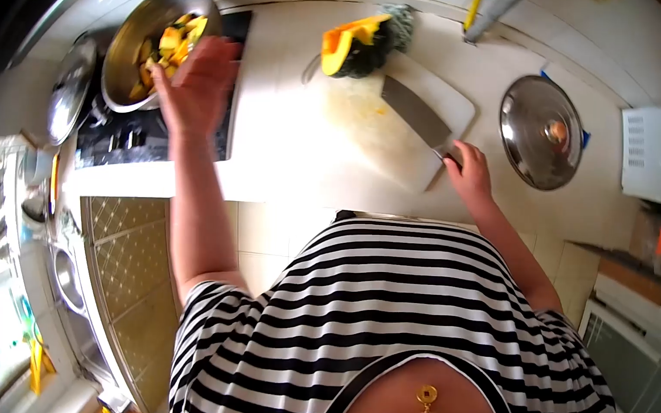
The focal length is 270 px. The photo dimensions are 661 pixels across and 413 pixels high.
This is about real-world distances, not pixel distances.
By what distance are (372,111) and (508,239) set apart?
0.374m

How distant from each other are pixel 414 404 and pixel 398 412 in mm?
13

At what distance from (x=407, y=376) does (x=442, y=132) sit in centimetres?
50.9

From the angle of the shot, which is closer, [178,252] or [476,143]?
[178,252]

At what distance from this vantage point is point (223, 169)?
610 millimetres

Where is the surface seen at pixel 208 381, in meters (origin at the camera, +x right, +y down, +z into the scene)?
(-0.098, 0.129, 0.155)

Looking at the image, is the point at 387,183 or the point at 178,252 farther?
the point at 387,183

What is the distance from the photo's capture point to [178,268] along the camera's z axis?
331mm

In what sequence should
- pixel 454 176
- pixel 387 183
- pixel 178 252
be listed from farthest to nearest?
pixel 387 183
pixel 454 176
pixel 178 252

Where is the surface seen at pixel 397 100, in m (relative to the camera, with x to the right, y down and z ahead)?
(0.141, -0.237, 0.537)

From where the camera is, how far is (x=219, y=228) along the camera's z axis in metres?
0.358

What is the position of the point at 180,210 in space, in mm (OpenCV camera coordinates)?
(-209, -1, 327)

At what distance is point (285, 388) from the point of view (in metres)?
0.149

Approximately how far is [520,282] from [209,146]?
47.6 cm

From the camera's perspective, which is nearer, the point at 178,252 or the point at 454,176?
the point at 178,252

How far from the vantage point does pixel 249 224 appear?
1344 mm

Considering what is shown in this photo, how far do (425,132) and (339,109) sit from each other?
0.629 feet

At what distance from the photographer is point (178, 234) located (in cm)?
32.9

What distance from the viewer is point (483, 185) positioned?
43.8 centimetres

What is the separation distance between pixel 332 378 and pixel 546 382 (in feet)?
0.544

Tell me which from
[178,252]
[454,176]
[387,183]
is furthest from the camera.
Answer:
[387,183]

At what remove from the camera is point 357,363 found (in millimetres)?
161

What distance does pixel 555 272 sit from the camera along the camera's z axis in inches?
49.41
